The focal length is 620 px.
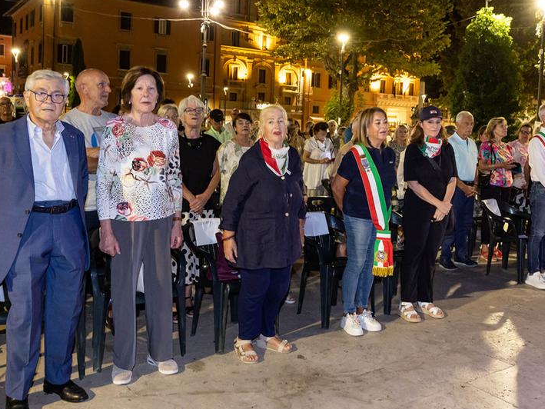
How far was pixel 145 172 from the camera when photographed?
4.12m

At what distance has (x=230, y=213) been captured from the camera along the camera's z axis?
4.60m

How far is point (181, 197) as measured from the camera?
4.41 m

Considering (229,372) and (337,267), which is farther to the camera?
(337,267)

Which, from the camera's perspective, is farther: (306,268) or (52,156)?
(306,268)

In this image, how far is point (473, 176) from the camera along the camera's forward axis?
25.4 feet

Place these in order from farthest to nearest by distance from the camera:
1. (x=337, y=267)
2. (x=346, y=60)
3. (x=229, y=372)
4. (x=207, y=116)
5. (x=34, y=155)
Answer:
(x=346, y=60) > (x=207, y=116) > (x=337, y=267) > (x=229, y=372) > (x=34, y=155)

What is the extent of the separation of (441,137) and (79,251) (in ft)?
11.4

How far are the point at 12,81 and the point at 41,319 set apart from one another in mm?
63798

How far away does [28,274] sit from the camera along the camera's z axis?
3.72m

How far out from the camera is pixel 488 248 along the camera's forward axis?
787 cm

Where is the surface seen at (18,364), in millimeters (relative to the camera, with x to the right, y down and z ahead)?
(-1484, 933, 3754)

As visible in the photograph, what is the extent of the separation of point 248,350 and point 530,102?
3755cm

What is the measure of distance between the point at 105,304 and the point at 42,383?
2.12 ft

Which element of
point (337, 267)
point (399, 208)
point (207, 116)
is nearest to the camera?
point (337, 267)

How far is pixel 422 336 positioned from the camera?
526cm

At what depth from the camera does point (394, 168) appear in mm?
5325

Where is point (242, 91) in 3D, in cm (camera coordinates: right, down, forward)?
(-250, -950, 5281)

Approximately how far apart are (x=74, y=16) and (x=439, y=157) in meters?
47.5

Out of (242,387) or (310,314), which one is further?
(310,314)

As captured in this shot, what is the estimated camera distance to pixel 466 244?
818 centimetres

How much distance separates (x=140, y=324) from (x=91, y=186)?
153 cm

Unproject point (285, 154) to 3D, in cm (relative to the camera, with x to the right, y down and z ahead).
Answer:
(10, -37, 464)
